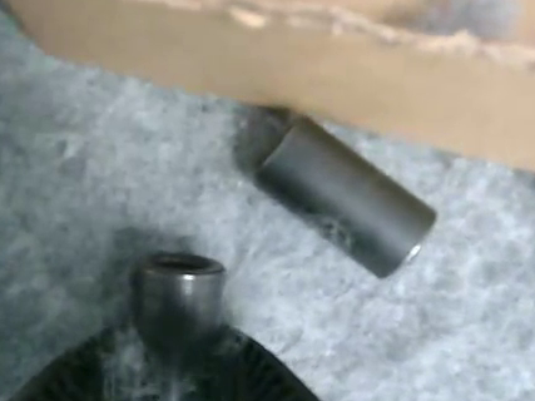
**How much jaw opening does the dark metal sleeve at (x=356, y=204) require? [millimeters] Digits only.**
16

**Before I go further, how long is the dark metal sleeve at (x=356, y=204)? [millimeters] Digits only.**
34

**How far would I have to move to get from the cardboard box at (x=328, y=69) to the dark metal sleeve at (x=356, y=204) in a straight line? [millimeters] Digits only.**
28

